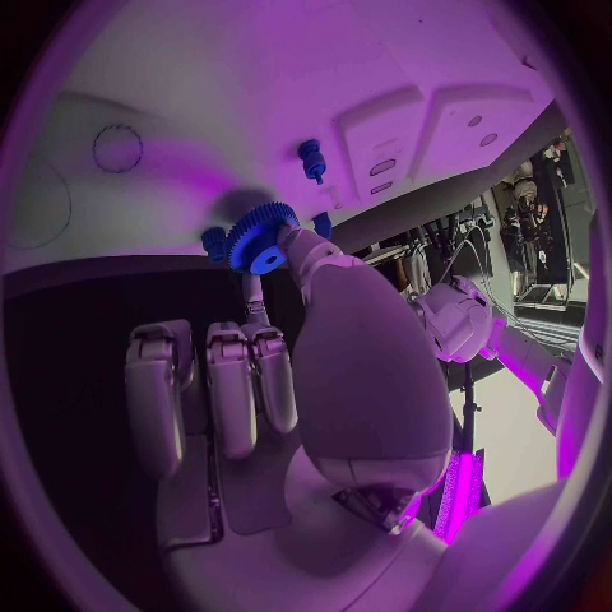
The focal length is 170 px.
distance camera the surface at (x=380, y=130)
It's roughly 7.7 cm from the lens.
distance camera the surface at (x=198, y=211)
It's roughly 10.3 cm from the lens.
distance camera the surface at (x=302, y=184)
It's roughly 12.5 cm from the lens.
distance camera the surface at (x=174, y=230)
It's roughly 10.7 cm from the lens.
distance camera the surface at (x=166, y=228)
It's roughly 10.1 cm from the lens.
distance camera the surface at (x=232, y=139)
It's roughly 6.6 cm from the lens.
